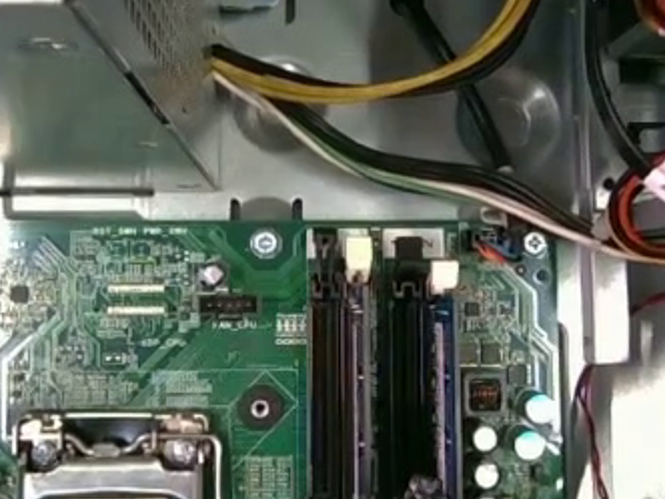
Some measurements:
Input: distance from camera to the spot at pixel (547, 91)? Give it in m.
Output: 0.230 m
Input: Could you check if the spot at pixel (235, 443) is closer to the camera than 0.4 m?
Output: yes
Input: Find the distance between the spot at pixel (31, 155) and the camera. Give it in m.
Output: 0.159 m
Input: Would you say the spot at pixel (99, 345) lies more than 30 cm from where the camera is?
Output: no
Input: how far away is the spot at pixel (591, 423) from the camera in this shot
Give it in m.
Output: 0.218 m
